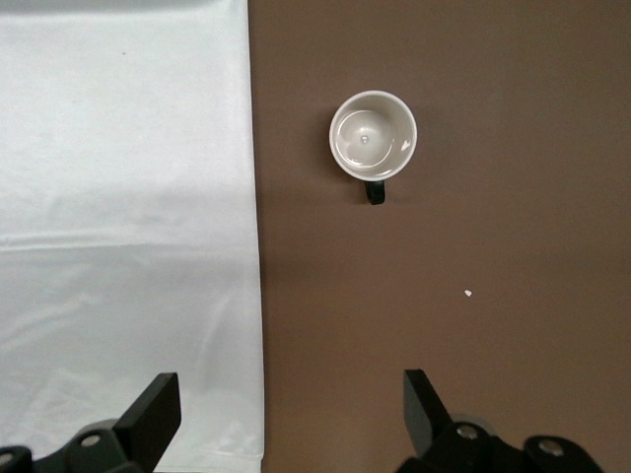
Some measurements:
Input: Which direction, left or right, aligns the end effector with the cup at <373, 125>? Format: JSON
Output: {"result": "right"}
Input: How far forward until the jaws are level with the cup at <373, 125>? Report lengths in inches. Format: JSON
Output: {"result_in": 13.5}
